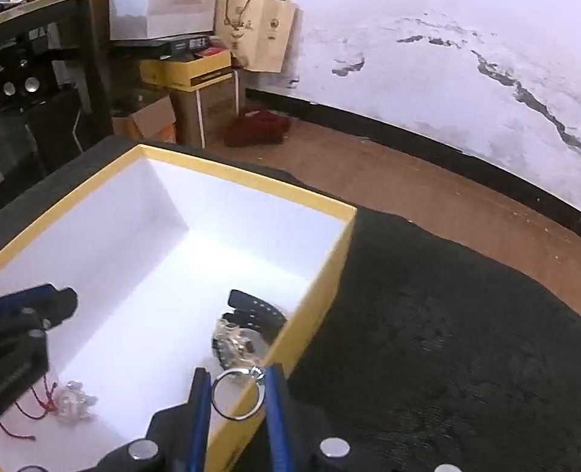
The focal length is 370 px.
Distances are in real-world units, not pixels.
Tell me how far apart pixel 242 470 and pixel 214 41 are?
143.9cm

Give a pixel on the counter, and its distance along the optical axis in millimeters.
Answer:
(479, 327), 357 millimeters

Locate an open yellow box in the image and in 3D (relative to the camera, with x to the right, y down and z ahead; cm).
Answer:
(322, 279), at (2.3, 3.0, 26.3)

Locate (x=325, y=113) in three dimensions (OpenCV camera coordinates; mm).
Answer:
(170, -563, 1641)

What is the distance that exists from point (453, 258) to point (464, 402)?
19.1 cm

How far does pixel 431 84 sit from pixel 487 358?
1.304 meters

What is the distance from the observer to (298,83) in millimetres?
1617

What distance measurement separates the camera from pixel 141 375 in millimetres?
287

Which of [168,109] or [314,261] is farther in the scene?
[168,109]

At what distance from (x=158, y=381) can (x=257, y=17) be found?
56.98 inches

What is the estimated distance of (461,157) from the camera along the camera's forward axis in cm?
144.2

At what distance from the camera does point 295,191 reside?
0.322 m

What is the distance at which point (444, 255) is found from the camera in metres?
0.436

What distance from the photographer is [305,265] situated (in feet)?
1.215

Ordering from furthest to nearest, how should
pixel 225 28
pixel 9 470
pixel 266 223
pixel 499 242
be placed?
pixel 225 28 → pixel 499 242 → pixel 266 223 → pixel 9 470

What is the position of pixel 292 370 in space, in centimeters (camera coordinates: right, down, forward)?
(0.4, 11.4, 30.2)

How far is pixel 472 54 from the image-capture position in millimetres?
1181

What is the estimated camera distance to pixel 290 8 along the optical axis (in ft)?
4.372

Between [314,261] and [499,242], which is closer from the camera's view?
[314,261]
